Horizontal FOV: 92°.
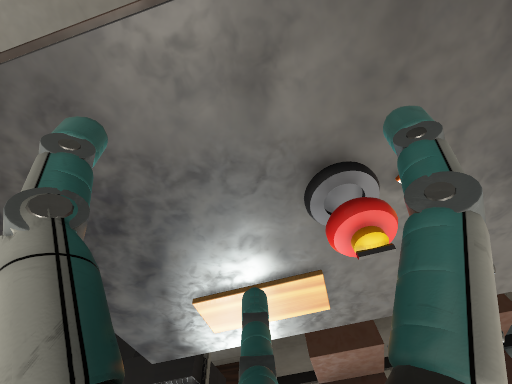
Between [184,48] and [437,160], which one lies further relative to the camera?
[184,48]

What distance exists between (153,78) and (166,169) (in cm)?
11.3

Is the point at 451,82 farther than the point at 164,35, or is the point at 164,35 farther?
the point at 451,82

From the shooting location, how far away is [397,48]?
26.7 cm

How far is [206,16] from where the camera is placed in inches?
9.57

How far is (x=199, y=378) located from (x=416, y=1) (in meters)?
1.30

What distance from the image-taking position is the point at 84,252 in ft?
0.20

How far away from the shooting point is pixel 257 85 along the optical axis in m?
0.28

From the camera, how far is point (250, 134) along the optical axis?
311 mm

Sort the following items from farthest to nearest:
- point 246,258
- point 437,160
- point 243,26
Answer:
1. point 246,258
2. point 243,26
3. point 437,160

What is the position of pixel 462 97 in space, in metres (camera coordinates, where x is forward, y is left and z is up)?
(0.300, -0.252, 0.116)

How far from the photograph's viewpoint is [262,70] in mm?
272

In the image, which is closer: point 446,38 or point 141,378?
point 446,38

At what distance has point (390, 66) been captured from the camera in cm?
27.7

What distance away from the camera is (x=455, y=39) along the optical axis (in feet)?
0.87

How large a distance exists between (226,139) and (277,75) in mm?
96

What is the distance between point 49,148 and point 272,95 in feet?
0.80

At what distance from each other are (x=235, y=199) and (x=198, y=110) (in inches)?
5.34

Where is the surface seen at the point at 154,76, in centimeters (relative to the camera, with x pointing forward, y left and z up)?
(27.0, 11.2, 12.7)

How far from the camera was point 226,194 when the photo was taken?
359 mm

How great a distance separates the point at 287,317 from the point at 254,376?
1.500 ft

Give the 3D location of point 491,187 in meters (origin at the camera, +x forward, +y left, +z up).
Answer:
(0.378, -0.362, 0.007)

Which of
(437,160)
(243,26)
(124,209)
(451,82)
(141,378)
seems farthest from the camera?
(141,378)
